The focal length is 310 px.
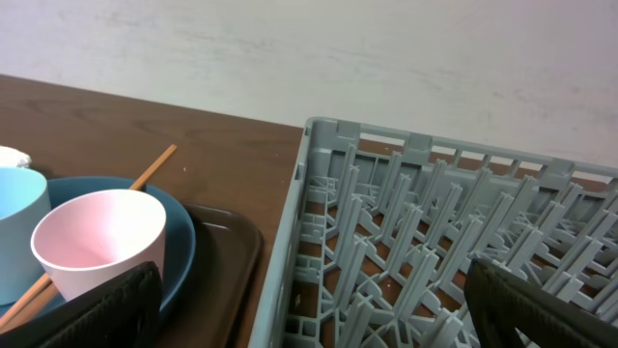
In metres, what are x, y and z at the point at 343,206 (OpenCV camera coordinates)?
(0.042, 0.038, 0.358)

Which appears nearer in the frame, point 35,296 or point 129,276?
point 129,276

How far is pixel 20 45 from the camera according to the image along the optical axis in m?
0.589

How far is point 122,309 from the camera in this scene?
0.251 feet

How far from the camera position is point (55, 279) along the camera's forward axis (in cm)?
19.4

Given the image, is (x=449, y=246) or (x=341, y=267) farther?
(x=449, y=246)

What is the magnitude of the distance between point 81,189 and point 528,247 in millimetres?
419

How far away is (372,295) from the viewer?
275 mm

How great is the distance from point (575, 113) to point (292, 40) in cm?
48.5

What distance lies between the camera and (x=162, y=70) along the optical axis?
57.5 cm

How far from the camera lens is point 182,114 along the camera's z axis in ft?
1.881

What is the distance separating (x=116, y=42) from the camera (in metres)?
0.561

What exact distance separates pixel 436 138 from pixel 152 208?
28.1 cm

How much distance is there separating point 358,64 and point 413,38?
0.306ft

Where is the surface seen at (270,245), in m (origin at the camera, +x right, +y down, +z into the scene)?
(-0.037, 0.076, 0.331)

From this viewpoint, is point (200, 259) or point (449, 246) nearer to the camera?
point (200, 259)

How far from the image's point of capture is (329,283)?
288mm

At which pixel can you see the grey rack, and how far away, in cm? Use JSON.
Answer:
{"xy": [435, 222], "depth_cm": 33.9}
